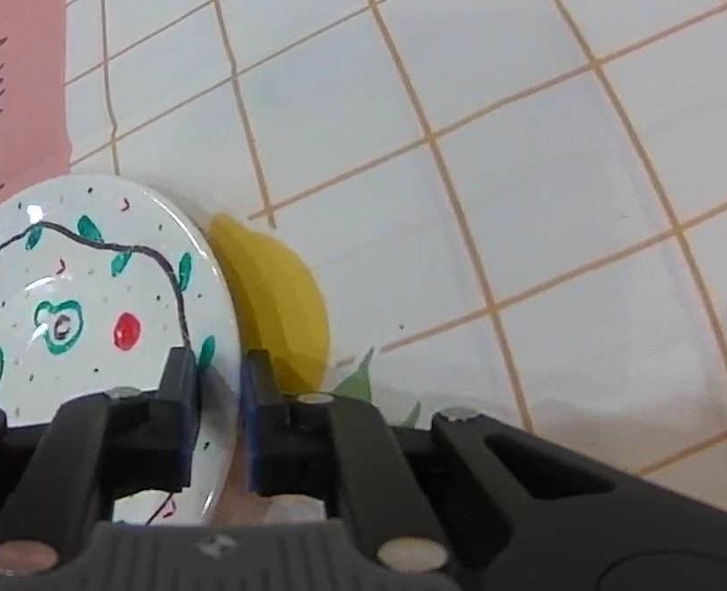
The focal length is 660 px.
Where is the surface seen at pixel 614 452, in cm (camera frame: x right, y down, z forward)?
(5.8, 3.6, 14.1)

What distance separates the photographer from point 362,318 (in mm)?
168

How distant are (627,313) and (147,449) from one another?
0.109 meters

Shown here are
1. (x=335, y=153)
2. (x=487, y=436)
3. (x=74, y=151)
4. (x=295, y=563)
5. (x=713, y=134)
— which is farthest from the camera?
(x=74, y=151)

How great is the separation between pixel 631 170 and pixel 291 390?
101mm

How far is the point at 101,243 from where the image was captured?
17.7cm

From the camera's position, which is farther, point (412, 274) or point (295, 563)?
point (412, 274)

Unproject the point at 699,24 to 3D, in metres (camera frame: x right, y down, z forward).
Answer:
(0.094, -0.067, 0.152)

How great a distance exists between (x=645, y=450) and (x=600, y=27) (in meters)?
0.107

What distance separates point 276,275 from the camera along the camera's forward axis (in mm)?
178

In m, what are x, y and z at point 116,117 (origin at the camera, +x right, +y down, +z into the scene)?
(-0.085, -0.062, 0.214)

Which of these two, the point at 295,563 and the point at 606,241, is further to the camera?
the point at 606,241

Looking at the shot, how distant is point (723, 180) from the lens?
0.144 m

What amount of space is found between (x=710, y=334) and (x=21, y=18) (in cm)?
29.4

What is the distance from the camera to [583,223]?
0.154m

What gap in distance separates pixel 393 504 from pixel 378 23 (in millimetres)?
153

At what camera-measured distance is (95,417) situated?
0.088 meters

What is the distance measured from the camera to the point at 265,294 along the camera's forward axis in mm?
177

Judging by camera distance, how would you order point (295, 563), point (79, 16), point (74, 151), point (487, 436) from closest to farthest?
point (295, 563), point (487, 436), point (74, 151), point (79, 16)

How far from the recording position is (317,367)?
6.65 inches

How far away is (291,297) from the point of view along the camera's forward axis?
0.175 m

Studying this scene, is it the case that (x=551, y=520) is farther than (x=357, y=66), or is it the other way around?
(x=357, y=66)

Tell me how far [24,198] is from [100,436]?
0.440ft
